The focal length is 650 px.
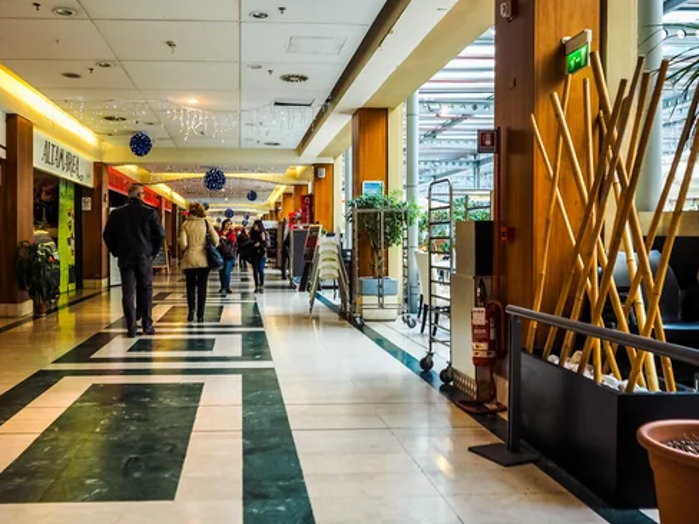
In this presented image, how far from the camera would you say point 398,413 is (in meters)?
3.77

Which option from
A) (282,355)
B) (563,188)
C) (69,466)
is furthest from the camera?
(282,355)

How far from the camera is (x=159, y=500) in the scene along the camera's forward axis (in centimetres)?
245

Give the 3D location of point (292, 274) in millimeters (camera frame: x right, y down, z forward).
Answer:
(-1272, 270, 14558)

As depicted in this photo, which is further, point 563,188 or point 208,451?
point 563,188

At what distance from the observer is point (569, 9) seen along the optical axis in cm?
378

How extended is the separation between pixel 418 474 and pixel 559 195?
1.58 metres

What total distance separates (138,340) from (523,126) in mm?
4234

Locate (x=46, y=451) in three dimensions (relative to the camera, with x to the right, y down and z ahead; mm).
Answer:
(-1409, 882, 2994)

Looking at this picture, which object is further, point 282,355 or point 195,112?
point 195,112

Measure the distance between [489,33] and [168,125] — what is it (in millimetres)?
6015

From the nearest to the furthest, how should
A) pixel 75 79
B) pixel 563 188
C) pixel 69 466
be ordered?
pixel 69 466
pixel 563 188
pixel 75 79

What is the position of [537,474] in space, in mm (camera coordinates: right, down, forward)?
(798, 903, 2833)

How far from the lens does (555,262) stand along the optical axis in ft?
12.3

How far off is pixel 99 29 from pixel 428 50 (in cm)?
329

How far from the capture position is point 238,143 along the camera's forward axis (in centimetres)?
1362

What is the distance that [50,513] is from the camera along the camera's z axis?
2327 mm

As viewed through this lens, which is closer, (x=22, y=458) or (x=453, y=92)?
(x=22, y=458)

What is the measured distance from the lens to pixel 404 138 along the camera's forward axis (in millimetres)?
9708

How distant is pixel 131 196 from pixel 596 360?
4960mm

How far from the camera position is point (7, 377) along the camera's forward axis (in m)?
4.59

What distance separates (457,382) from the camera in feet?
14.3

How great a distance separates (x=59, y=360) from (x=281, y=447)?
2970 millimetres
